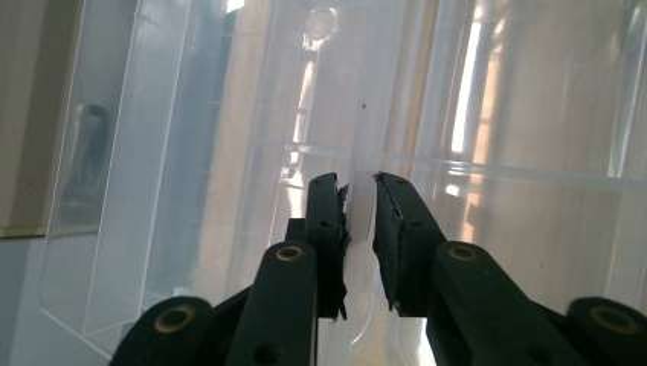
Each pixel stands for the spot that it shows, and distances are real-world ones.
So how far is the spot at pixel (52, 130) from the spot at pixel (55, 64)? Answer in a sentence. The distance separating the spot at pixel (52, 130) and the spot at pixel (55, 64) is roughly 7.9 inches.
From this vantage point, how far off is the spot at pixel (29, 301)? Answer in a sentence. In camera coordinates, the spot at pixel (29, 301) has a depth of 39.9 inches.
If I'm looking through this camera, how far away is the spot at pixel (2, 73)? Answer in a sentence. In camera coordinates, the spot at pixel (2, 73) has a depth of 36.2 inches.
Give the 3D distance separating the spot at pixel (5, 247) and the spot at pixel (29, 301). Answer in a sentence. The distance from the spot at pixel (5, 247) to the spot at pixel (29, 301) is 7.4 inches.
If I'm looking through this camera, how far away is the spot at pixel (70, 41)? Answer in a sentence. The spot at pixel (70, 41) lies at roughly 40.9 inches from the camera.
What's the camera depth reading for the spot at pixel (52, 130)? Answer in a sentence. In camera coordinates, the spot at pixel (52, 130) has a depth of 40.5 inches.
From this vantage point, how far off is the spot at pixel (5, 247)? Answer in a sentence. From the lens, the spot at pixel (5, 247) is about 37.5 inches away.
